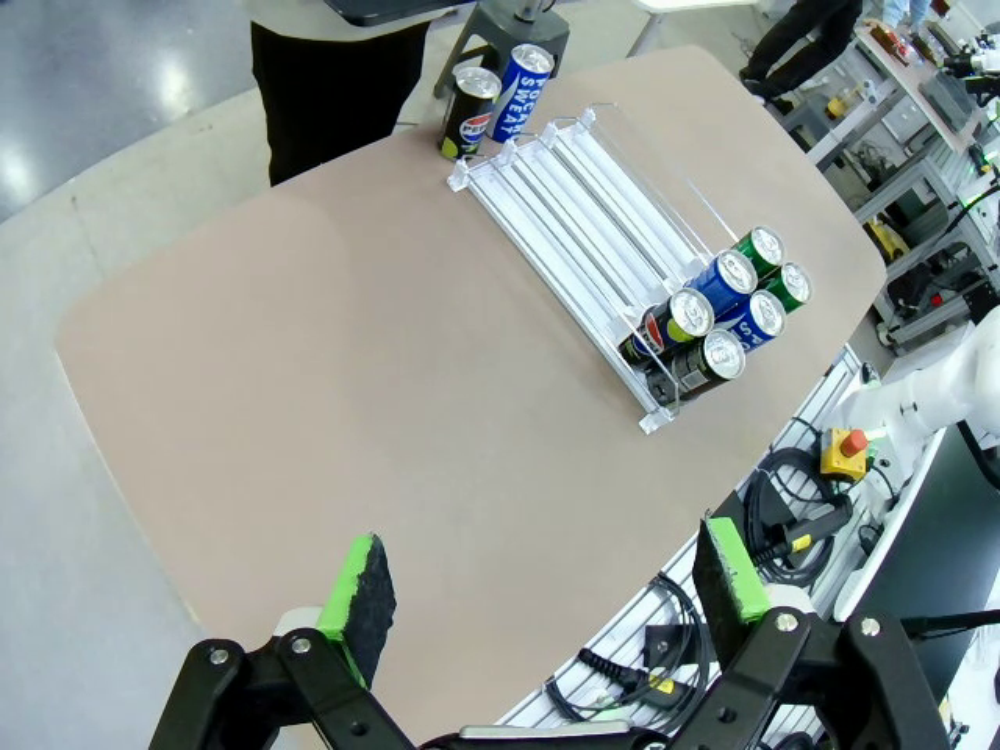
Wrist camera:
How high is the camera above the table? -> It's 21.1 inches up.
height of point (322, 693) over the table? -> Its height is 17.0 inches.
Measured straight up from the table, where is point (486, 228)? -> Its height is 0.0 inches.
